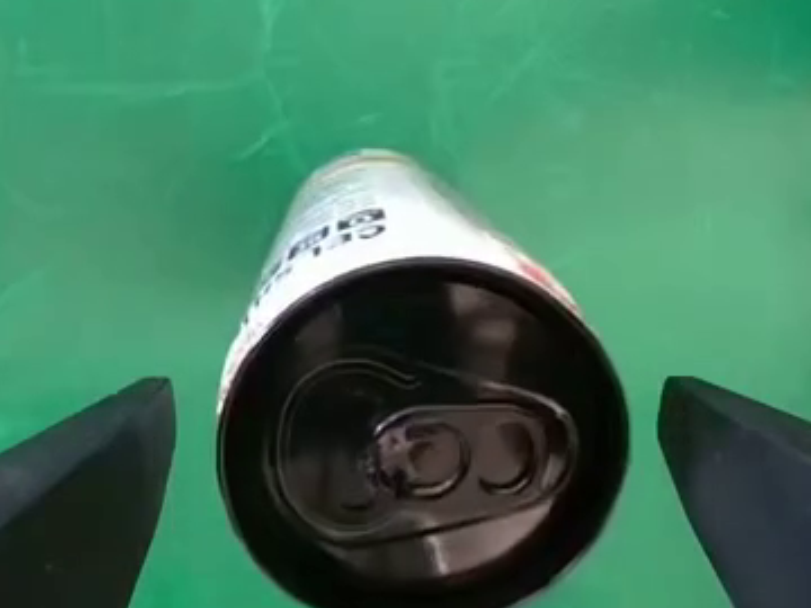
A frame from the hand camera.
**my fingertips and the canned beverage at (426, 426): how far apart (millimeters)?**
~16 mm

